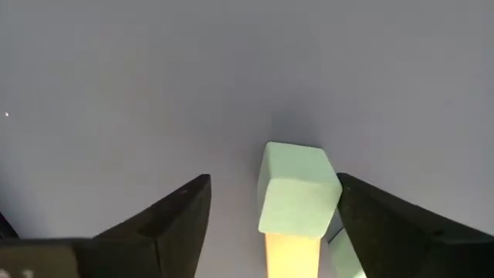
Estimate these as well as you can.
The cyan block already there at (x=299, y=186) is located 1.8cm from the end effector's fingertips.
